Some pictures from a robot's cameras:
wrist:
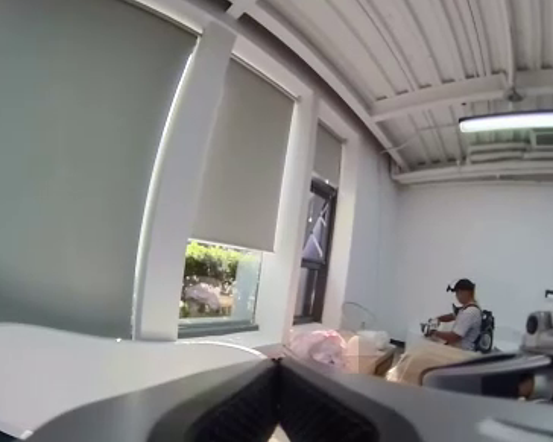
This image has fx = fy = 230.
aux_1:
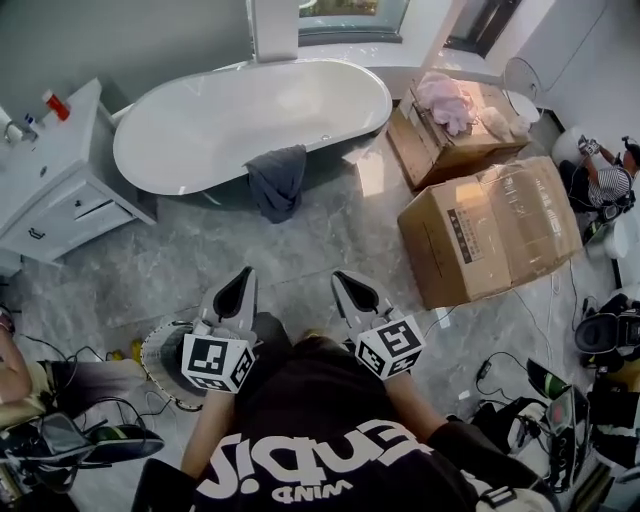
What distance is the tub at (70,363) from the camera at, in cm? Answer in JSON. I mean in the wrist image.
{"value_cm": 65}

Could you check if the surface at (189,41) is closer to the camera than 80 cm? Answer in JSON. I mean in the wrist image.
{"value": false}

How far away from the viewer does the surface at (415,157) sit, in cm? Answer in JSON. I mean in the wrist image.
{"value_cm": 310}

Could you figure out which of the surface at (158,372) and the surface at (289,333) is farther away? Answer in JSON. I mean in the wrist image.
{"value": "surface at (289,333)"}

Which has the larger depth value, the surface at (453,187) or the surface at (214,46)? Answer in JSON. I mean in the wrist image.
{"value": "surface at (453,187)"}

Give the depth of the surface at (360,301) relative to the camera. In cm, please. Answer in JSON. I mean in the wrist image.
{"value_cm": 238}

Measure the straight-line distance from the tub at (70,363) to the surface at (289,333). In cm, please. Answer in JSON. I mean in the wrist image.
{"value_cm": 141}

